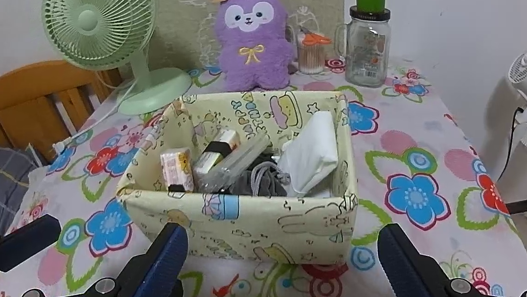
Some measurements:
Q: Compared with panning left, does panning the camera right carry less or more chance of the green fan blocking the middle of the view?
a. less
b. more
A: a
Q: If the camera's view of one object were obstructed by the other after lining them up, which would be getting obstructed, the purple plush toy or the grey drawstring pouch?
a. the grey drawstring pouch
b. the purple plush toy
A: b
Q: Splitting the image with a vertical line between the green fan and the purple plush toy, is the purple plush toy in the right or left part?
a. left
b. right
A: b
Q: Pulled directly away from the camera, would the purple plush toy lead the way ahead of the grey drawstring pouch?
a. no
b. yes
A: b
